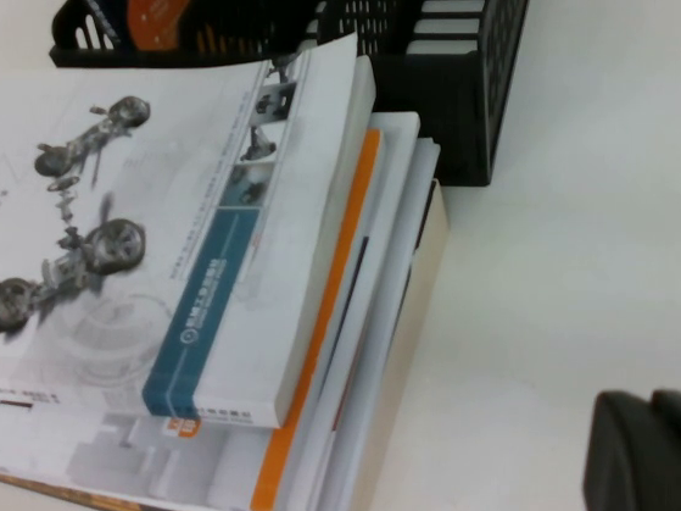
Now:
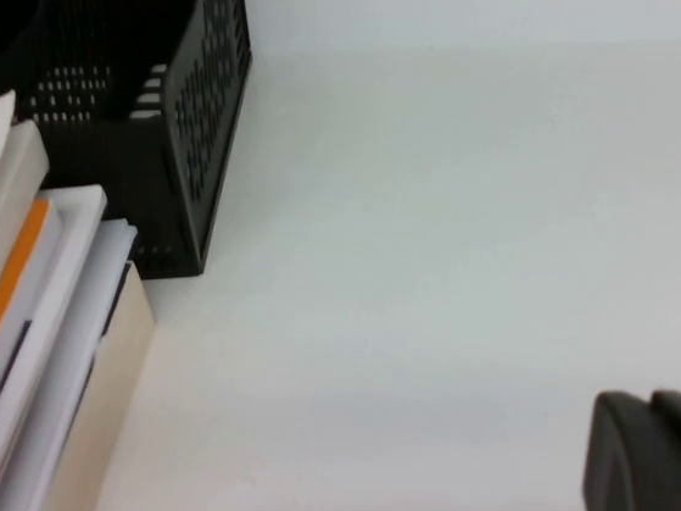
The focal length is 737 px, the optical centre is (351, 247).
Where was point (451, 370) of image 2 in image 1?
out of view
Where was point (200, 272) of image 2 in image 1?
[488, 183]
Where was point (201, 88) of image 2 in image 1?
[505, 2]
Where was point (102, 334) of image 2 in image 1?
[416, 248]
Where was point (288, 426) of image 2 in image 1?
[564, 343]
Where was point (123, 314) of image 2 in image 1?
[430, 228]
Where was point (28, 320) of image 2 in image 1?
[366, 236]
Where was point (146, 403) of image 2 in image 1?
[443, 302]
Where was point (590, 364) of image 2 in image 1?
out of view
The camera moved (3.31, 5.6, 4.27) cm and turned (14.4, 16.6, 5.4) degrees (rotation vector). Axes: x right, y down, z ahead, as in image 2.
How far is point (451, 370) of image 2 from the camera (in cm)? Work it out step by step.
Same point in image 1: out of view, so can't triangulate
Depth by eye ≈ 32.0 cm
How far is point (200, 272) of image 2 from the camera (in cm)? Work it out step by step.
Same point in image 1: (488, 183)
Lens distortion: small
Without the rotation = (488, 183) rotated by (-14.4, -16.6, -5.4) degrees = (274, 368)
Parallax in y = 368 − 272 = 96 px
Pixels from centre = 368 − 247 = 121 px
Depth = (focal length × move down − pixels from centre × move ahead) / parallax = (737 × 5.6 − 121 × 4.27) / 96 = (4127.2 − 516.67) / 96 = 3610.53 / 96 = 37.6 cm
